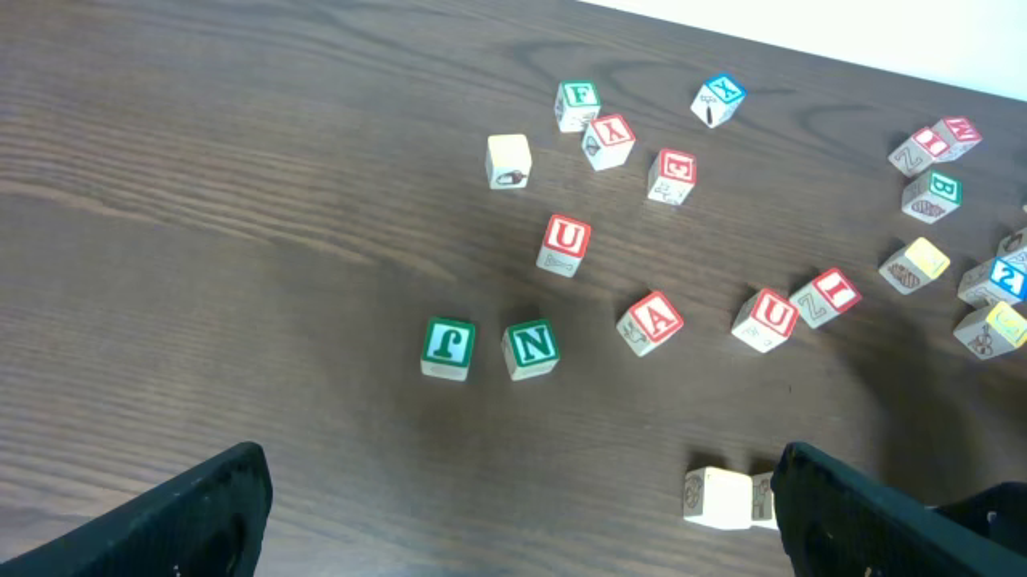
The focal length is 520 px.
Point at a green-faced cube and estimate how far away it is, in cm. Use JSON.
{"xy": [451, 334], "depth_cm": 33.3}
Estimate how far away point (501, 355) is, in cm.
36.3
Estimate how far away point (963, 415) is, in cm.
39.0
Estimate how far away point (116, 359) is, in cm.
32.7
